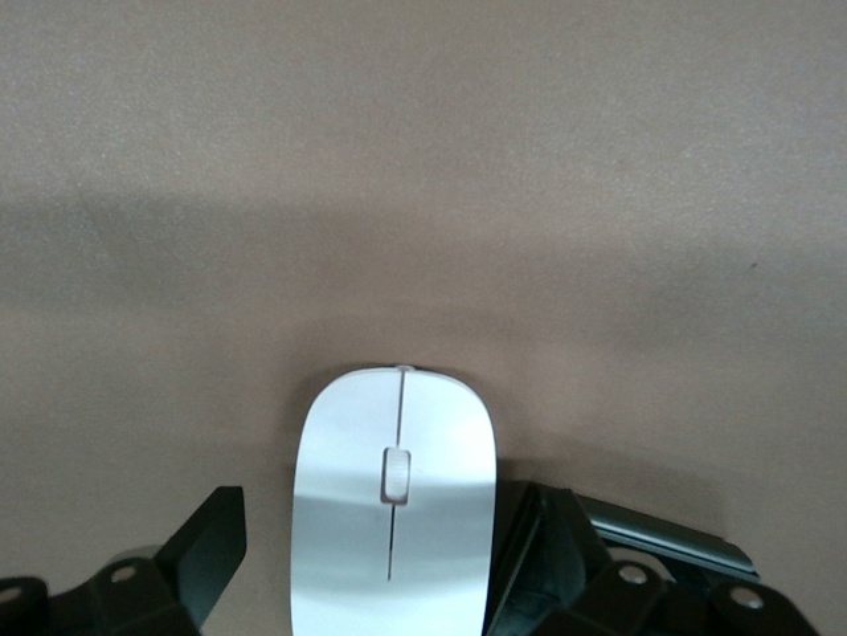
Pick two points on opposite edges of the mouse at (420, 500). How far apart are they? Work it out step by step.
Real span ~ 5.5 cm
Endpoints: (294, 500), (494, 500)
Span in the image = 494 - 294 = 200 px
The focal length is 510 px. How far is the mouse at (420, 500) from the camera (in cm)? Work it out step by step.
Depth = focal length * real span / span in the image = 510 * 5.5 / 200 = 14.0 cm
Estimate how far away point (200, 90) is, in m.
0.14
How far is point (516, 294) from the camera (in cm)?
14.8
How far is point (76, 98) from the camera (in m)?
0.14
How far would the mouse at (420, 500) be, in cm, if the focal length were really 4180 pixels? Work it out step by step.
Depth = focal length * real span / span in the image = 4180 * 5.5 / 200 = 115.0 cm
